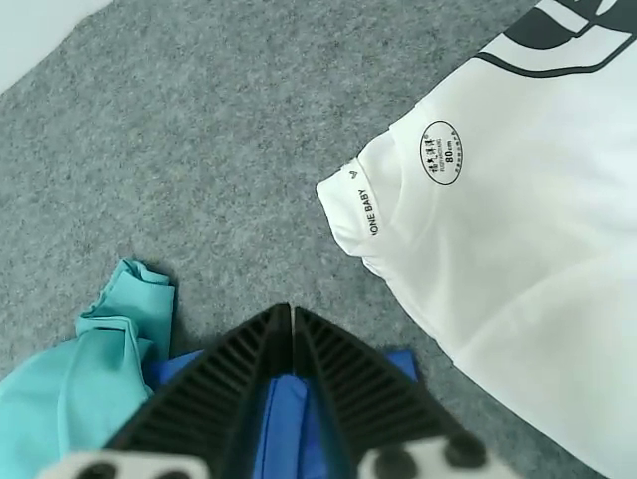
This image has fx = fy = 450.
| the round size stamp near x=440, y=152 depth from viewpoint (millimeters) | 227 |
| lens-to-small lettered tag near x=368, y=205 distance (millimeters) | 227 |
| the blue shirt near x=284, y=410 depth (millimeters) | 230 |
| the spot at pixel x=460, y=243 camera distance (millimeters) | 220 |
